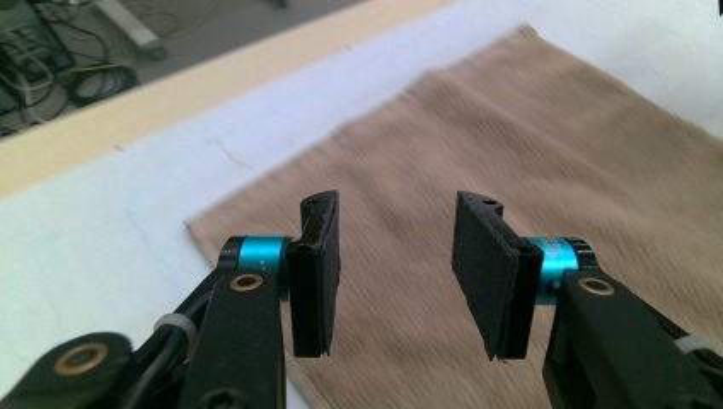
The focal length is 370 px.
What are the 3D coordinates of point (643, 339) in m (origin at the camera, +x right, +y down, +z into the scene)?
(0.043, 0.021, 0.056)

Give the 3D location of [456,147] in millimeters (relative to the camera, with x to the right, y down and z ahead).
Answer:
(67, -41, 262)

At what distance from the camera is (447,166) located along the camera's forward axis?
25.3cm

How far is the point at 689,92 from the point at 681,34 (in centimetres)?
9.3

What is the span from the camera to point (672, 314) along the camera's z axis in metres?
0.201

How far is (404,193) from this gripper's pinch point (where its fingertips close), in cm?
12.8

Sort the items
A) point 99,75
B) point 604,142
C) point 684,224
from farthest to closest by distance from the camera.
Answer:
point 99,75 → point 604,142 → point 684,224

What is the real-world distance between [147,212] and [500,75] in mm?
283

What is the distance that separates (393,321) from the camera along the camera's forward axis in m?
0.194

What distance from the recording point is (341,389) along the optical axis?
17.5cm

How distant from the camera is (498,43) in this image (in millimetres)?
337

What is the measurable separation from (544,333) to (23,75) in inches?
62.21

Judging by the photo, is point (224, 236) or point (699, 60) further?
point (699, 60)

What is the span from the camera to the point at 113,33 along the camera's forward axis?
1336 mm

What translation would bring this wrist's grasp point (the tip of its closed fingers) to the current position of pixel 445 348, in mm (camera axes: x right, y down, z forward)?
(33, 66, 74)

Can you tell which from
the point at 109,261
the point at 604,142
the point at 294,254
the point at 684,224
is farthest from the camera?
the point at 604,142

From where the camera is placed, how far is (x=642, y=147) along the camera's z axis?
26.9cm

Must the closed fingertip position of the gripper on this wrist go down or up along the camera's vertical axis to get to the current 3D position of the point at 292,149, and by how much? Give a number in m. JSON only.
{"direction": "up", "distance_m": 0.046}

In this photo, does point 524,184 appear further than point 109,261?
Yes

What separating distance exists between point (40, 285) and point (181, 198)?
0.084m

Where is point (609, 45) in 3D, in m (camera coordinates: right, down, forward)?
(0.233, -0.150, 0.346)

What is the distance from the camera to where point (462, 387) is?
0.585 ft

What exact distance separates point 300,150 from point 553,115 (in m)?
0.195

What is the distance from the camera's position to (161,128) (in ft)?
0.862

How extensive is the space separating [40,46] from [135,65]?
0.862 ft

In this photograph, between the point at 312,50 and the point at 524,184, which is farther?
the point at 312,50

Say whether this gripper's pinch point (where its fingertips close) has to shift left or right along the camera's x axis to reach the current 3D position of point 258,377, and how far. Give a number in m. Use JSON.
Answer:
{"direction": "left", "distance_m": 0.023}
